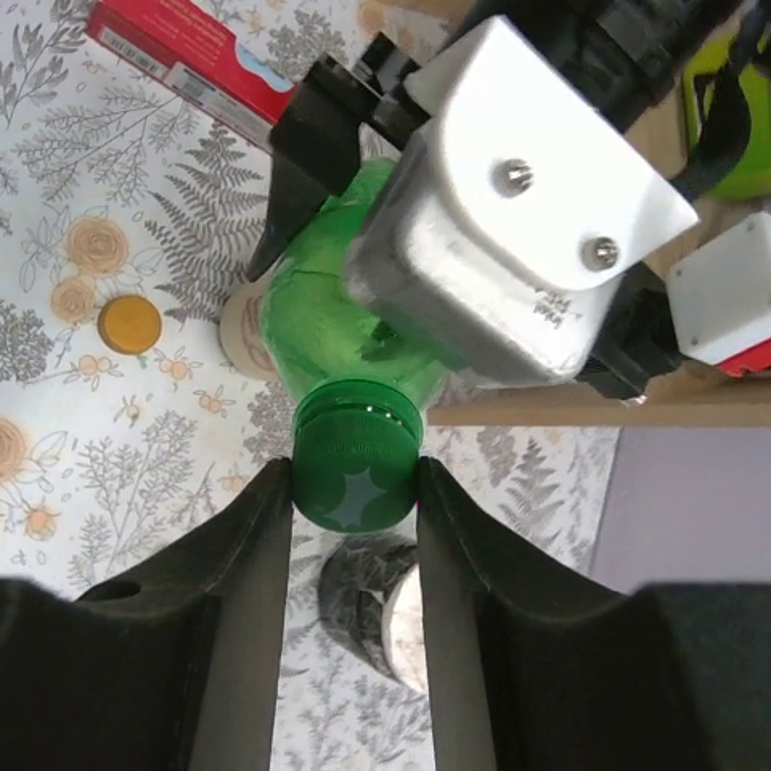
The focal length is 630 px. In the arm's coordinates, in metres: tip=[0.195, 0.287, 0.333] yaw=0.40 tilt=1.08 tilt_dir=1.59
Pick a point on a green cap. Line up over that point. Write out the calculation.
Green cap: pixel (355, 426)
Spot straight below the gripper: (356, 473)
Gap right in the image ≈ -0.005 m
Gap up in the image ≈ 0.011 m
Image right, in the arm's axes = (cos(yaw), sin(yaw)) = (cos(0.40), sin(0.40)) = (0.921, 0.389)
Image up, in the arm's axes = (-sin(yaw), cos(yaw)) = (-0.389, 0.921)
Move = gap right · image right + gap up · image up = -0.005 · (0.921, 0.389) + 0.011 · (-0.389, 0.921) = (-0.009, 0.008) m
New position = tip + move = (0.195, 0.287) + (-0.009, 0.008) = (0.186, 0.295) m
Length of the move = √((-0.009)² + 0.008²) = 0.012 m
Already lined up (within 0.02 m)? 0.012 < 0.02, so yes
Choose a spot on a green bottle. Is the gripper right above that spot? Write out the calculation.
Green bottle: pixel (363, 384)
Spot straight below the gripper: (356, 473)
Gap right in the image ≈ 0.002 m
Gap up in the image ≈ 0.021 m
Image right, in the arm's axes = (cos(yaw), sin(yaw)) = (cos(0.40), sin(0.40)) = (0.921, 0.389)
Image up, in the arm's axes = (-sin(yaw), cos(yaw)) = (-0.389, 0.921)
Move = gap right · image right + gap up · image up = 0.002 · (0.921, 0.389) + 0.021 · (-0.389, 0.921) = (-0.006, 0.020) m
New position = tip + move = (0.195, 0.287) + (-0.006, 0.020) = (0.189, 0.307) m
Length of the move = √((-0.006)² + 0.020²) = 0.021 m
Lined up (within 0.02 m)? 0.021 ≥ 0.02, so no
